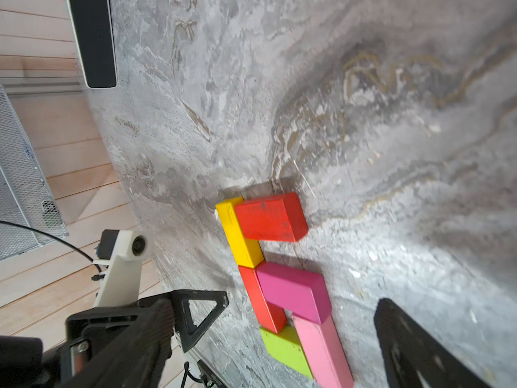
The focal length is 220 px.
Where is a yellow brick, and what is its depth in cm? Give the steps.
Position in the image: (247, 251)
Edges: (228, 199), (252, 267)
Span in pixels = √((252 - 228)² + (267 - 199)²) = 72 px
Physical span ≈ 6.2 cm
Distance = focal length · physical span / span in pixels = 220 · 6.2 / 72 = 18.9 cm
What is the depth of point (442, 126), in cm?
8.7
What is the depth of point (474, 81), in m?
0.077
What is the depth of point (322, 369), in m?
0.171
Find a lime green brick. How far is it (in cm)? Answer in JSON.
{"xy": [282, 344], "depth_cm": 20.7}
